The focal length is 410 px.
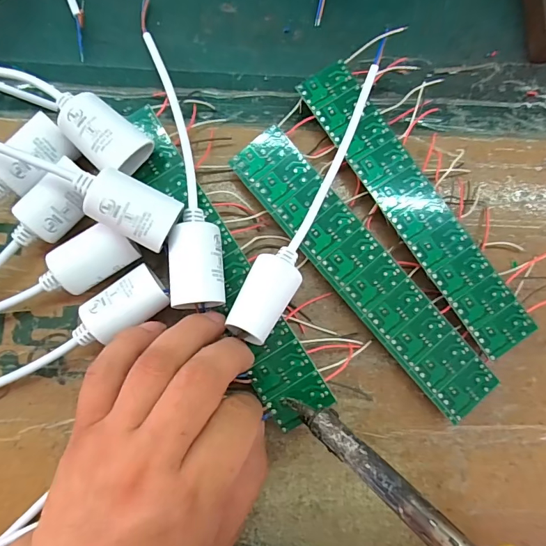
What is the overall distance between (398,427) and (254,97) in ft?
0.75

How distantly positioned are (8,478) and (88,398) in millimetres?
95

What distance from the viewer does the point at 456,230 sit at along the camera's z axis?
24.8cm

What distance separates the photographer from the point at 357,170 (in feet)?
0.82

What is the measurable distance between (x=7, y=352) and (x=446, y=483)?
0.27 m

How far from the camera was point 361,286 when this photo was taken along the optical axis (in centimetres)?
24.2

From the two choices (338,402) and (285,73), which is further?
(285,73)

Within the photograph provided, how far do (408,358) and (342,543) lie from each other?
0.11 meters

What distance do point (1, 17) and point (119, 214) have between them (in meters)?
0.17

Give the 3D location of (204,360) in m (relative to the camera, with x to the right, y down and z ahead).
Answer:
(-0.031, 0.039, 0.183)

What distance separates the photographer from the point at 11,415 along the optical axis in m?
0.23

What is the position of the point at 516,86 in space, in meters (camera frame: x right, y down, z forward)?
(0.171, -0.131, 0.287)

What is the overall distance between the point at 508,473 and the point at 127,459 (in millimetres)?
224

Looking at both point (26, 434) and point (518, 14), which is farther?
point (518, 14)

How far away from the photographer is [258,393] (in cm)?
23.0

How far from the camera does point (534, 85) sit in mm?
287

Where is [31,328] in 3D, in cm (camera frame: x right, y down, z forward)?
(-14.1, 3.2, 23.8)

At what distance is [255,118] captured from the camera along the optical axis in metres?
0.27

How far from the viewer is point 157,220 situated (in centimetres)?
20.7

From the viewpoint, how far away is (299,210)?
0.801 ft

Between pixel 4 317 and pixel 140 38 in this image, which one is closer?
pixel 4 317
